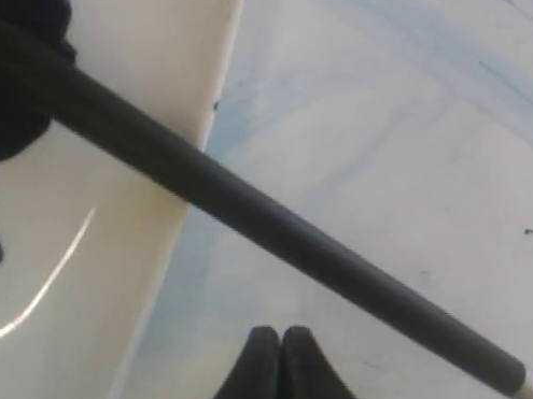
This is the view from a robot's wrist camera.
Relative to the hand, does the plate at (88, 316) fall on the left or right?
For the plate at (88, 316), it's left.
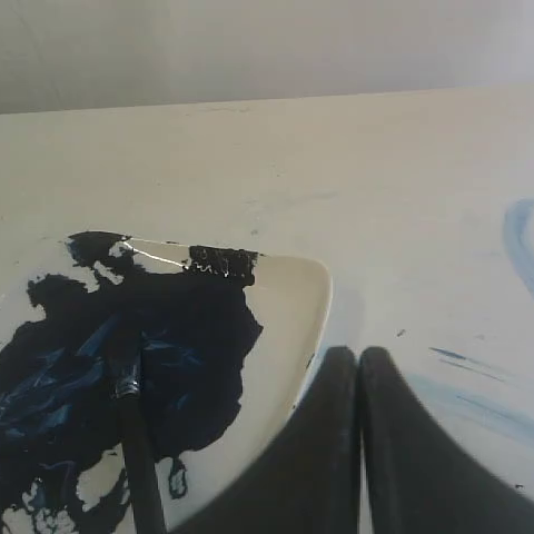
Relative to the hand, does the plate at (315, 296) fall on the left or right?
For the plate at (315, 296), it's left.
